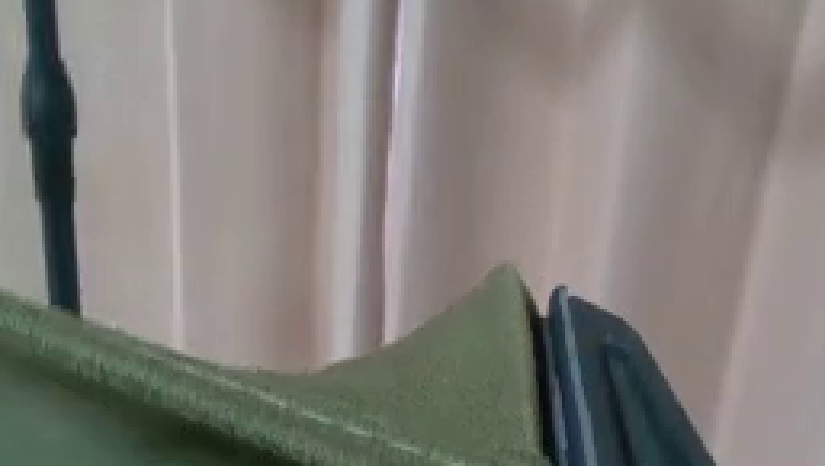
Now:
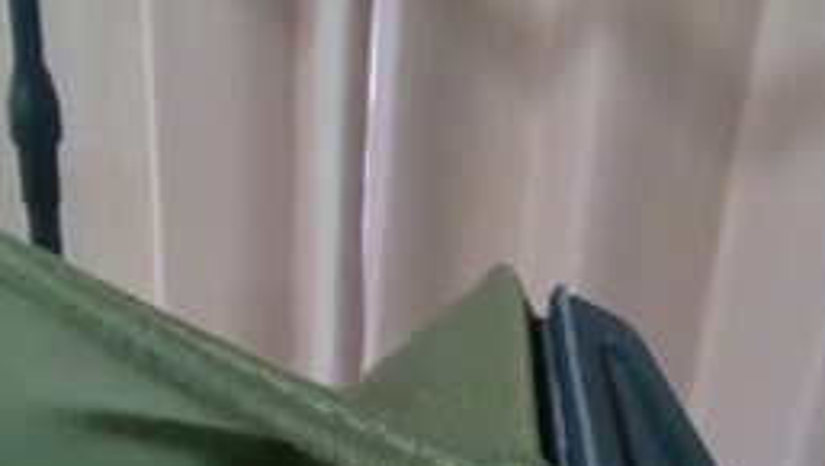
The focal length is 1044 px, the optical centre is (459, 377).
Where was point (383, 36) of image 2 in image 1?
[410, 29]
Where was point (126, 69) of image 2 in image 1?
[145, 61]
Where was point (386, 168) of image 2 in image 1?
[412, 165]
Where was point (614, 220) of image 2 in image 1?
[650, 220]
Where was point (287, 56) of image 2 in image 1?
[310, 48]
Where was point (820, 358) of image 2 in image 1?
out of view
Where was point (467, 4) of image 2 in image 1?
out of view
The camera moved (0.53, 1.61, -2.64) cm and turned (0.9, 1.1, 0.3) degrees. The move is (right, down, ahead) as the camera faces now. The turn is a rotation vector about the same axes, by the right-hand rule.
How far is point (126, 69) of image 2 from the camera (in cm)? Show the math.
Same point in image 1: (145, 61)
Lens distortion: small
Without the rotation = (145, 61) rotated by (-0.9, -1.1, -0.3) degrees = (123, 79)
Parallax in y = 79 − 69 = 10 px
Pixels from centre = 79 − 377 = -298 px
Depth = (focal length × move down − pixels from centre × move ahead) ÷ parallax = (1044 × 1.61 − (-298) × (-2.64)) ÷ 10 = (1680.84 − 786.72) ÷ 10 = 894.12 ÷ 10 = 89.4 cm
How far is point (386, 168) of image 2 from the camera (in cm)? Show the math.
Same point in image 1: (412, 165)
Lens distortion: small
Without the rotation = (412, 165) rotated by (-0.9, -1.1, -0.3) degrees = (391, 182)
Parallax in y = 182 − 168 = 14 px
Pixels from centre = 182 − 377 = -195 px
Depth = (focal length × move down − pixels from centre × move ahead) ÷ parallax = (1044 × 1.61 − (-195) × (-2.64)) ÷ 14 = (1680.84 − 514.8) ÷ 14 = 1166.04 ÷ 14 = 83.3 cm
